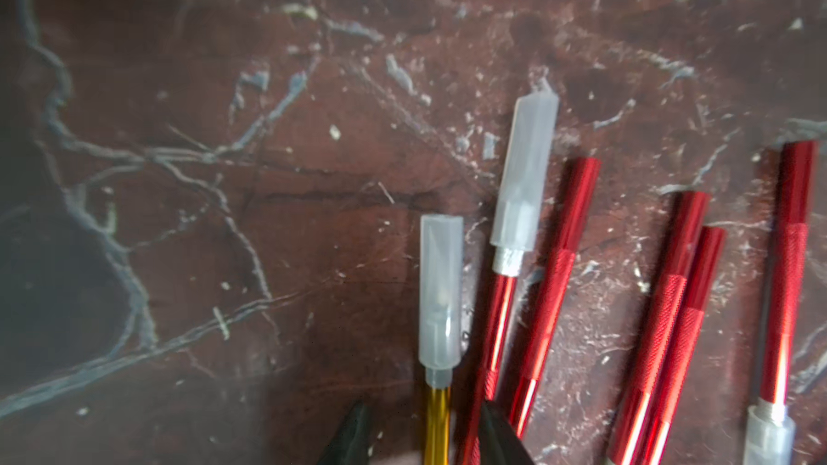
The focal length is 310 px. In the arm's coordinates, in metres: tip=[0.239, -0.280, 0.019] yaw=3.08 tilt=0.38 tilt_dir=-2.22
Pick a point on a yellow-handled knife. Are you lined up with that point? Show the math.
Yellow-handled knife: at (436, 442)
Going straight down, the gripper lands at: (416, 402)
Gap right in the picture: about 0.005 m
Gap up in the picture: about -0.010 m
Picture right, in the arm's axes = (cos(yaw), sin(yaw)) = (cos(3.08), sin(3.08)) = (-0.998, 0.062)
Picture up, in the arm's axes = (-sin(yaw), cos(yaw)) = (-0.062, -0.998)
Move = gap right * picture right + gap up * picture up = 0.005 * (-0.998, 0.062) + (-0.010) * (-0.062, -0.998) = (-0.004, 0.010) m
New position = tip + move = (0.239, -0.280) + (-0.004, 0.010) = (0.235, -0.270) m
Length of the move = sqrt((-0.004)^2 + 0.010^2) = 0.011 m
Lined up (within 0.02 m)? 0.011 < 0.02, so yes
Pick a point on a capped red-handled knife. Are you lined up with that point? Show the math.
Capped red-handled knife: at (499, 323)
Going straight down, the gripper lands at: (416, 402)
Gap right in the picture: about 0.024 m
Gap up in the picture: about 0.026 m
Picture right, in the arm's axes = (cos(yaw), sin(yaw)) = (cos(3.08), sin(3.08)) = (-0.998, 0.062)
Picture up, in the arm's axes = (-sin(yaw), cos(yaw)) = (-0.062, -0.998)
Move = gap right * picture right + gap up * picture up = 0.024 * (-0.998, 0.062) + 0.026 * (-0.062, -0.998) = (-0.026, -0.024) m
New position = tip + move = (0.239, -0.280) + (-0.026, -0.024) = (0.213, -0.304) m
Length of the move = sqrt((-0.026)^2 + (-0.024)^2) = 0.035 m
Lined up (within 0.02 m)? 0.035 >= 0.02, so no
